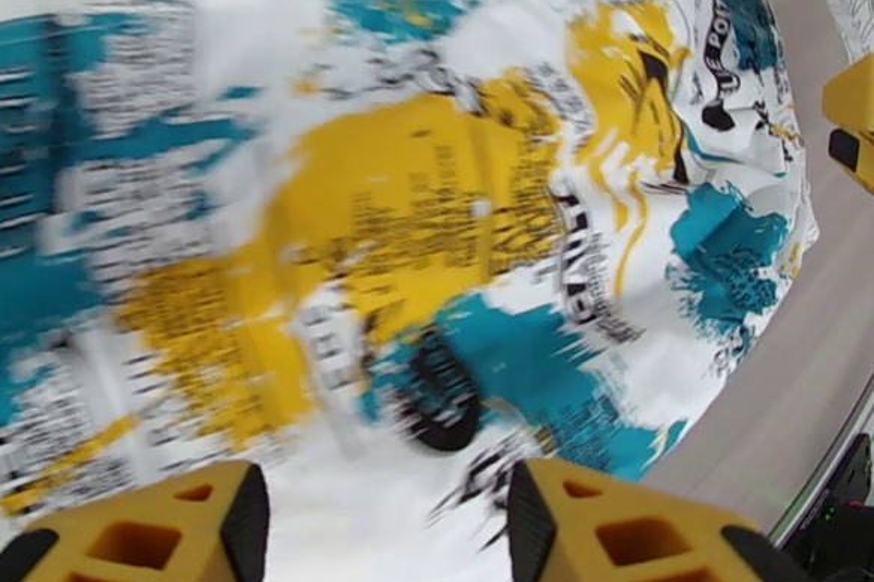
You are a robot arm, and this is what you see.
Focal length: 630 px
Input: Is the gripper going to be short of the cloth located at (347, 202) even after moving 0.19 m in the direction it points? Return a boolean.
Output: False
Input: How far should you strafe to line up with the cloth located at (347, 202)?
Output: Left by 0.007 m
